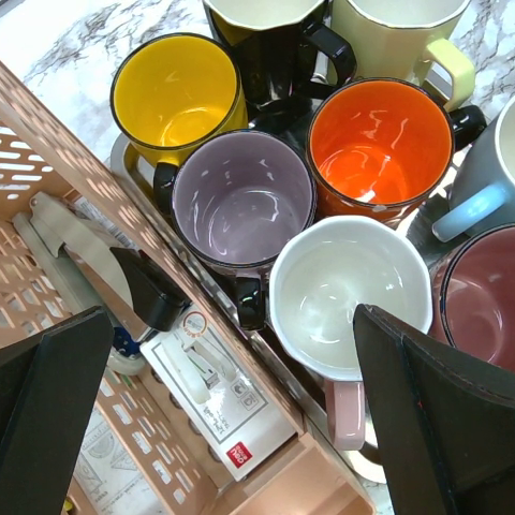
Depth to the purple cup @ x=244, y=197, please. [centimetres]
33.2
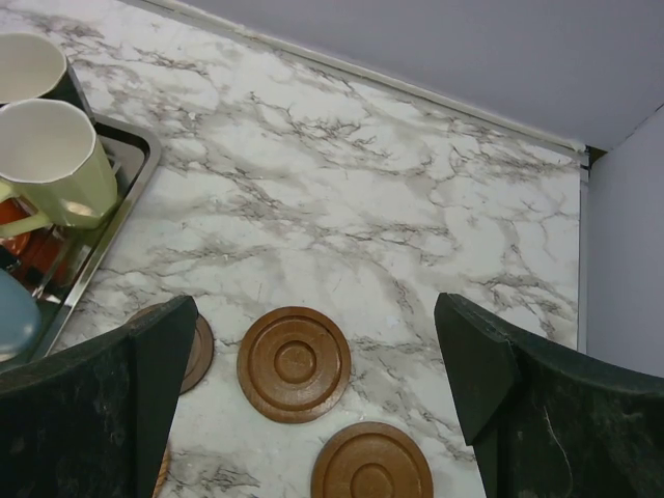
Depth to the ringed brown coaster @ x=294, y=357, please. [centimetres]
39.7
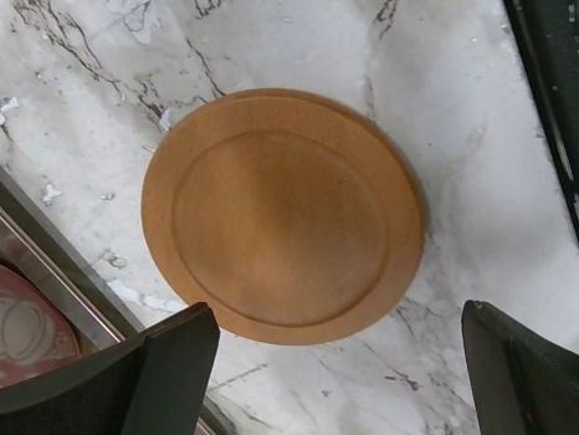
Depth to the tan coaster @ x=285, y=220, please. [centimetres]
15.2
